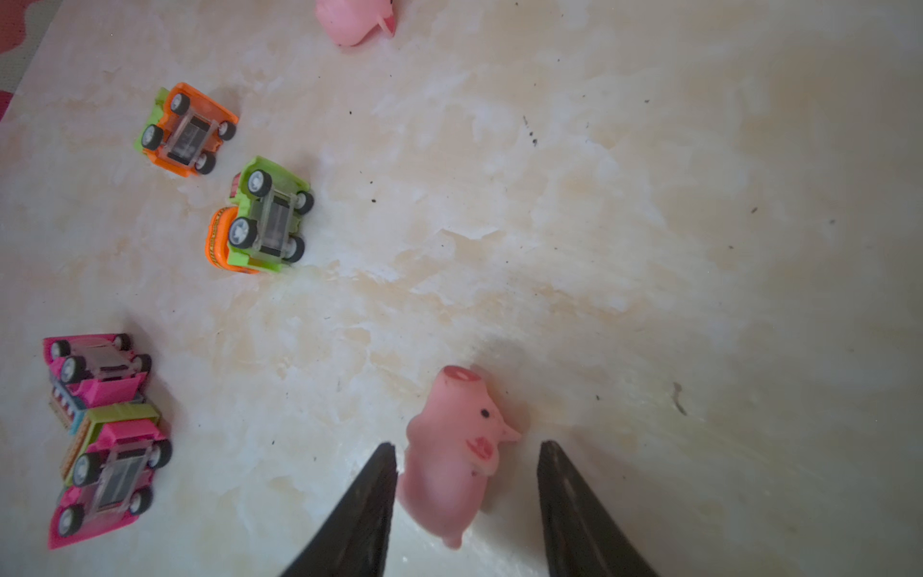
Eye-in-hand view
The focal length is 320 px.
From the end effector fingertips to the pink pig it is 0.4 centimeters.
